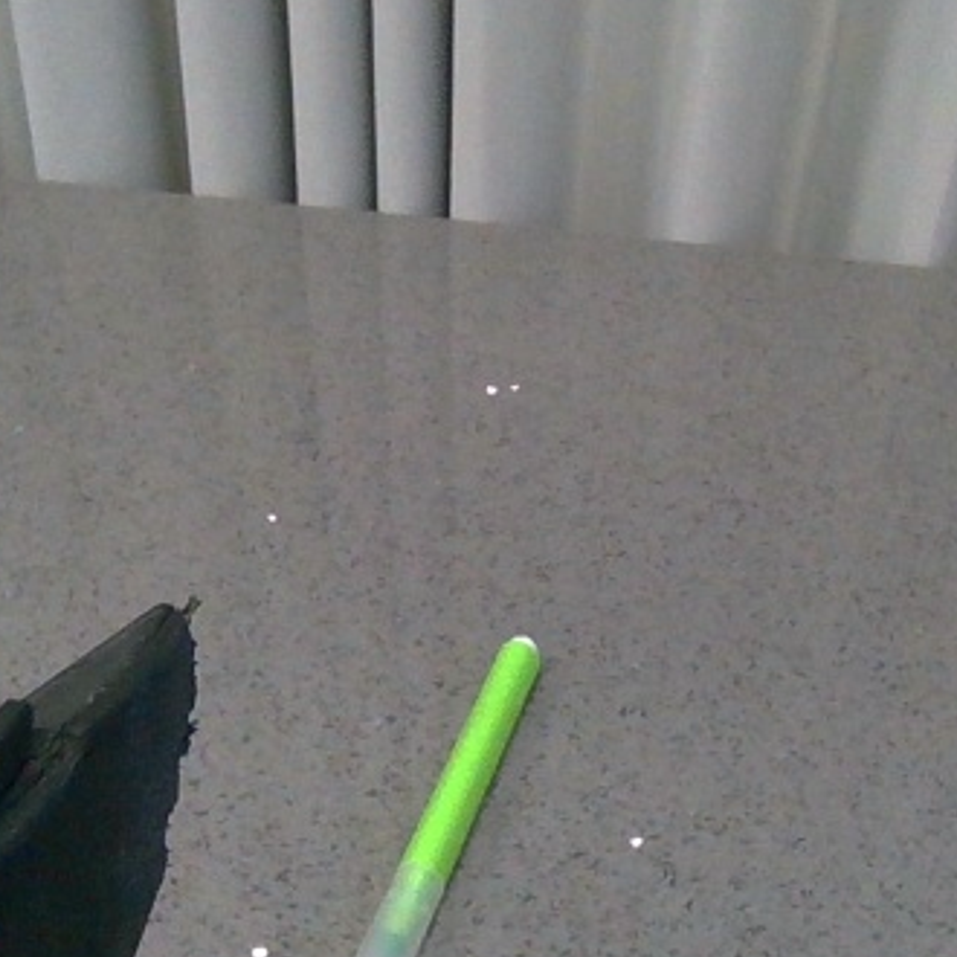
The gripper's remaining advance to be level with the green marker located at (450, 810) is 16.2 cm.
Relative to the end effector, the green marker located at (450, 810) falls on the left.
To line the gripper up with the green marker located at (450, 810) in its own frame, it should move 4.1 cm left and 20.7 cm down.
